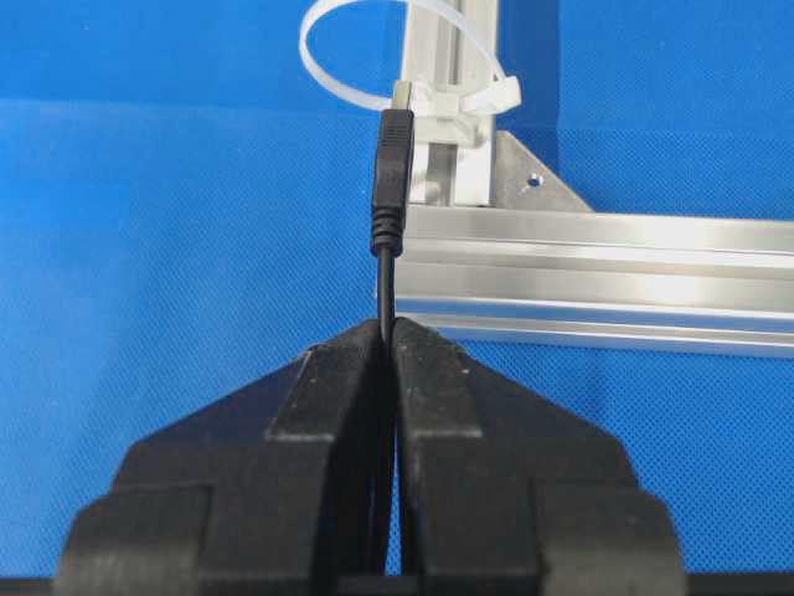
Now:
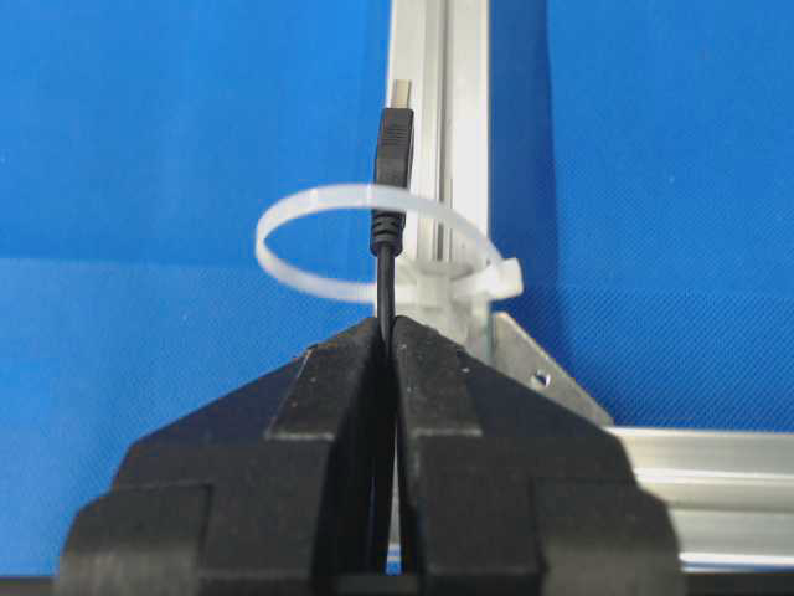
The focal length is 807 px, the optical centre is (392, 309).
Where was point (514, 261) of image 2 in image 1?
[514, 78]
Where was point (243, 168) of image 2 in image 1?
[292, 32]
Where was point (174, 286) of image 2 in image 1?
[231, 124]
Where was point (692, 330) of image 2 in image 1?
[675, 162]
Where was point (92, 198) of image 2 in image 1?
[163, 56]
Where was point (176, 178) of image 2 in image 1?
[235, 40]
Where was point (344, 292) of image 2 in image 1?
[372, 102]
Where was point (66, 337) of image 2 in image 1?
[141, 163]
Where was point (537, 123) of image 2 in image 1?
out of view
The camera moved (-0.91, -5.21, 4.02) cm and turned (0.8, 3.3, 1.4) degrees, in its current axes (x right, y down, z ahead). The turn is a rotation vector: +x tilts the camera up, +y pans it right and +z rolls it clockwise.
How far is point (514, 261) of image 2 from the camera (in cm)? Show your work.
Same point in image 1: (514, 78)
Lens distortion: small
With the camera's turn undone = (514, 78) rotated by (-0.8, -3.3, -1.4) degrees = (461, 89)
Shift in y = 89 - 261 = -172 px
Pixels from centre = 89 - 309 = -220 px
Depth = (focal length * move down - pixels from centre * move ahead) / shift = (807 * (-5.21) - (-220) * 4.02) / (-172) = (-4204.47 - (-884.4)) / (-172) = -3320.07 / (-172) = 19.3 cm
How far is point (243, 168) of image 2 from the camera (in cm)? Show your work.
Same point in image 1: (292, 32)
Lens distortion: small
With the camera's turn undone = (292, 32) rotated by (-0.8, -3.3, -1.4) degrees = (238, 45)
Shift in y = 45 - 168 = -123 px
Pixels from centre = 45 - 309 = -264 px
Depth = (focal length * move down - pixels from centre * move ahead) / shift = (807 * (-5.21) - (-264) * 4.02) / (-123) = (-4204.47 - (-1061.28)) / (-123) = -3143.19 / (-123) = 25.6 cm
